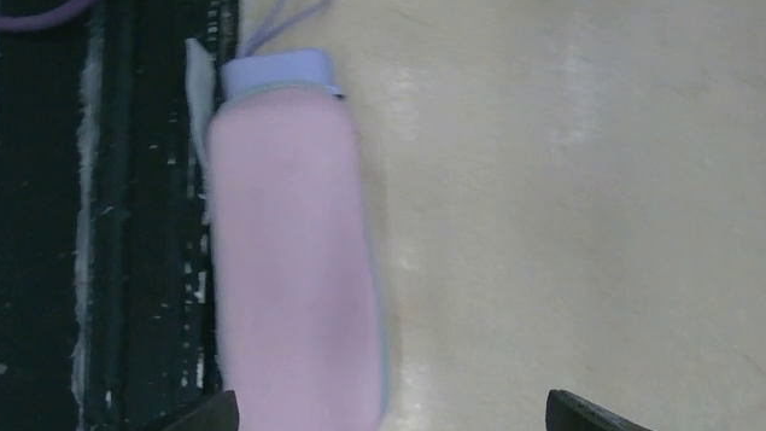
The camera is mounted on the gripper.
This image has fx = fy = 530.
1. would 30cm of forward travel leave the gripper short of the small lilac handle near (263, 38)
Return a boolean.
false
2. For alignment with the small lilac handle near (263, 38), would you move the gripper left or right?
left
